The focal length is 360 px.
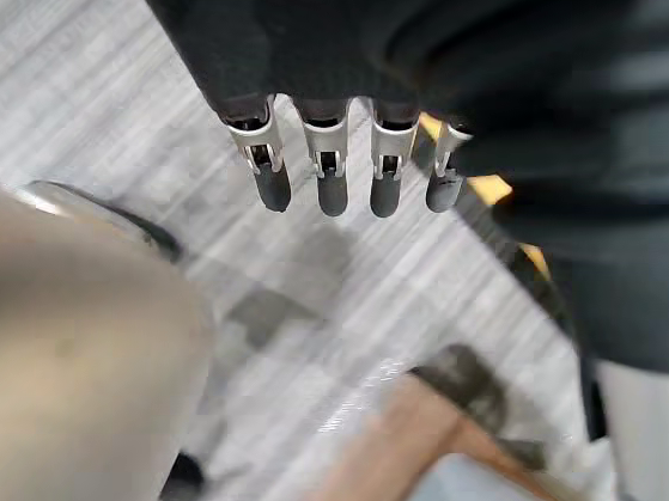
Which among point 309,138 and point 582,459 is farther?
point 582,459

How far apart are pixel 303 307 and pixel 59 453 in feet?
1.474

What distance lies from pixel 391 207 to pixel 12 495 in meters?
0.184

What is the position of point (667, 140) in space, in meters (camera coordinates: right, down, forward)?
(0.042, -0.014, 0.044)

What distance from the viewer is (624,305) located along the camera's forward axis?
5.7 cm

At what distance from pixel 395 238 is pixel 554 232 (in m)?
0.561

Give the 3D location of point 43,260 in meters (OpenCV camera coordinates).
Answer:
(-0.113, 0.004, 0.147)

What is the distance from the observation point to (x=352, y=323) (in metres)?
0.597

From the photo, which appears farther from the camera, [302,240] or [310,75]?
[302,240]

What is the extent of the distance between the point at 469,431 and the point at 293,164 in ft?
1.505

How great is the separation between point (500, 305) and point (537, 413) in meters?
0.233

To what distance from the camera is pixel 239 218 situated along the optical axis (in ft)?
1.861

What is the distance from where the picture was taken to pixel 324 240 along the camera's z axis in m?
0.592

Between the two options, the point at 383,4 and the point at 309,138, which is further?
the point at 309,138

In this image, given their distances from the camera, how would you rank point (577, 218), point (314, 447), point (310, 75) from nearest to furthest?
point (577, 218)
point (310, 75)
point (314, 447)

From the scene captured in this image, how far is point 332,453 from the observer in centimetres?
58.4

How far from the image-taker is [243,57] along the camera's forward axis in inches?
3.09

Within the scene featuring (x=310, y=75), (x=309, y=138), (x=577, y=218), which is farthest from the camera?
(x=309, y=138)

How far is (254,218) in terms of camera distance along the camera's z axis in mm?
571

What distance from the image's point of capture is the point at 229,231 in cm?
56.4

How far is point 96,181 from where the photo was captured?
0.534 meters

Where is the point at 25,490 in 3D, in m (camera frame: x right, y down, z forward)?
(-0.109, 0.085, 0.126)

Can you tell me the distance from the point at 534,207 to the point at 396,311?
567 mm
